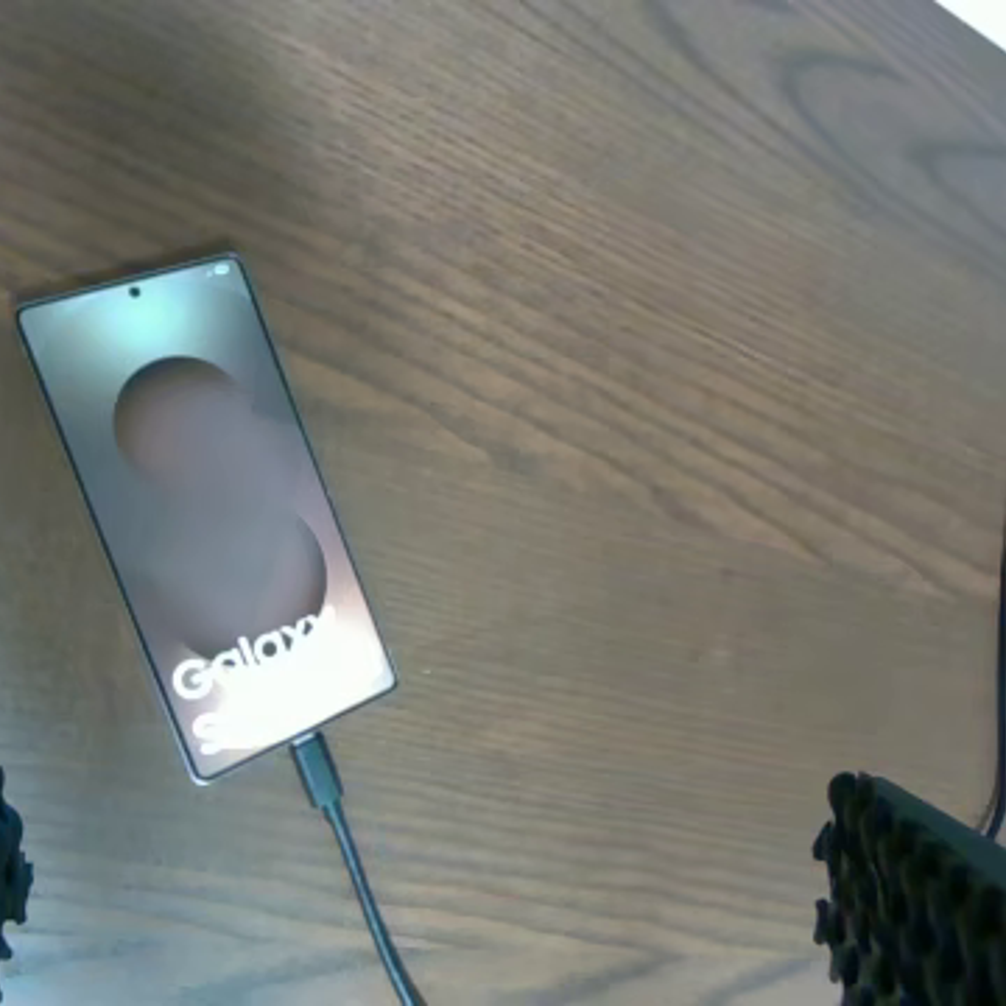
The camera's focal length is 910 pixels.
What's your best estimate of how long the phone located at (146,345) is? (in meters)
I'd say 0.162 meters.

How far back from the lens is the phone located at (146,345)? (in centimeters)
29.7 centimeters, roughly.

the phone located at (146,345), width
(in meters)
Close to 0.074 meters.

